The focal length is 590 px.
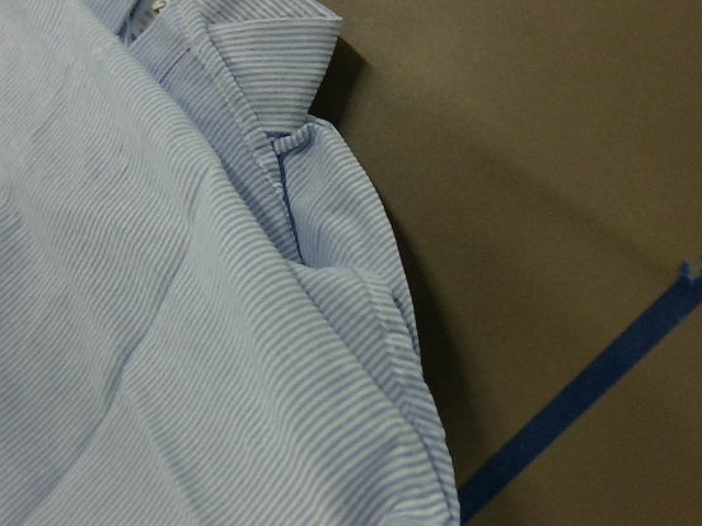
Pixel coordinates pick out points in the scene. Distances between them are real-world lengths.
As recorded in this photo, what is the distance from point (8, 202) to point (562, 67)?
0.758ft

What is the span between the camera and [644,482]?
0.197m

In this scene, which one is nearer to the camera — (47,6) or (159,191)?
(159,191)

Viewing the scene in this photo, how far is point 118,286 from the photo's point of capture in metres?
0.223

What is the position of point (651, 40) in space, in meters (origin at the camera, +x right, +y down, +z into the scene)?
(0.104, -0.078, 0.205)

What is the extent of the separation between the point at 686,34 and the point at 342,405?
0.170 m

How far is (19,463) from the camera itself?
0.229m

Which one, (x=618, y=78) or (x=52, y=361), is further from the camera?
(x=52, y=361)

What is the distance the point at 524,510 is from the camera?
0.678 feet

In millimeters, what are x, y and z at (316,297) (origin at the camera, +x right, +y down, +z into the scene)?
(-11, 11, 189)

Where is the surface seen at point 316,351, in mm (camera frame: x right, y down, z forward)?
(-10, 26, 175)

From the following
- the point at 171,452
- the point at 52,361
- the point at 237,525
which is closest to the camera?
the point at 237,525

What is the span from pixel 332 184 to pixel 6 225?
142 millimetres

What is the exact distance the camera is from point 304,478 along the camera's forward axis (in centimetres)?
16.8

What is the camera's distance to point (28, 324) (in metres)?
0.238

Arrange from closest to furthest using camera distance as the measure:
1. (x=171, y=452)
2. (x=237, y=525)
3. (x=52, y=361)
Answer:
(x=237, y=525) → (x=171, y=452) → (x=52, y=361)

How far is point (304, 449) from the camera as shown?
0.169 meters

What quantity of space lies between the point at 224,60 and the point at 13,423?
16.7cm

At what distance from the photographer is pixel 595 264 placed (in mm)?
205

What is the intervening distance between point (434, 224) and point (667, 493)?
118mm

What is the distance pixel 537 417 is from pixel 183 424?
0.401 feet

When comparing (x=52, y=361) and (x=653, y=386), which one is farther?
(x=52, y=361)

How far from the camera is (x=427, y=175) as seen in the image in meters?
0.224
